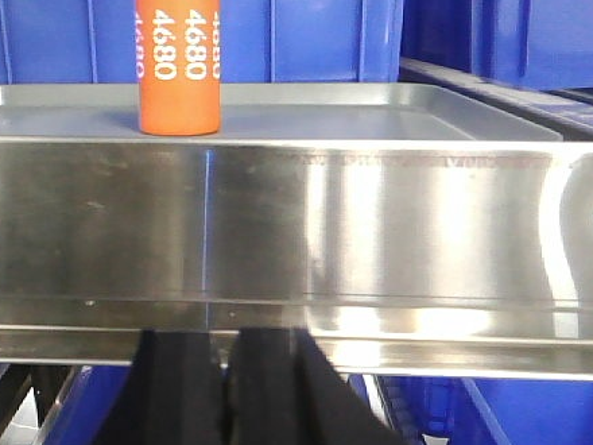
Is the orange capacitor leftward or rightward of the gripper?
Answer: Left.
How far ahead of your fingertips is the orange capacitor, counting only the way the gripper faces (m)?
Answer: 0.257 meters.
